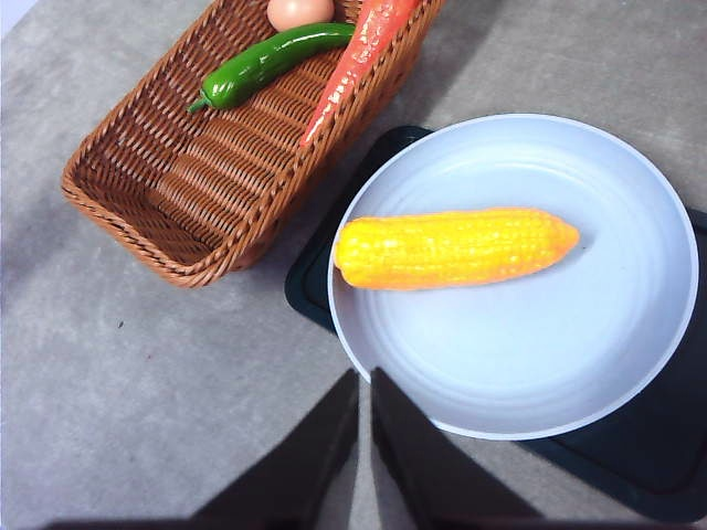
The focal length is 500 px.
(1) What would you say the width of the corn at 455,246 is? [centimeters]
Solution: 4.4 centimeters
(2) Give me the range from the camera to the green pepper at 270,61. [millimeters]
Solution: About 405 millimeters from the camera.
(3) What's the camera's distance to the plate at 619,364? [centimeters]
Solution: Maybe 25.3 centimeters.
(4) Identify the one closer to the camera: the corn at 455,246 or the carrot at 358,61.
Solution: That would be the corn.
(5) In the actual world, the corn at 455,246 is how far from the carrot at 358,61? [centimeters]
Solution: Best guess: 16.2 centimeters.
